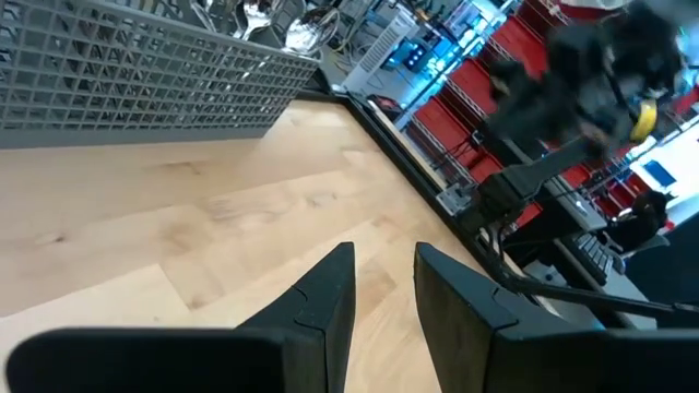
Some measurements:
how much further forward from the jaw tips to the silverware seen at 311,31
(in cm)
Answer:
In the gripper's forward direction, the gap from the tips to the silverware seen at 311,31 measures 29.6 centimetres.
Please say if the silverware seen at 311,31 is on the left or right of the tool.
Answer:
To reach the silverware seen at 311,31, the hand has to go left.
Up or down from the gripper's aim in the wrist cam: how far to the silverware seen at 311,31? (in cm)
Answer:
On the wrist cam picture, the silverware seen at 311,31 is away from where the fingers aim, vertically, by 9.5 centimetres up.
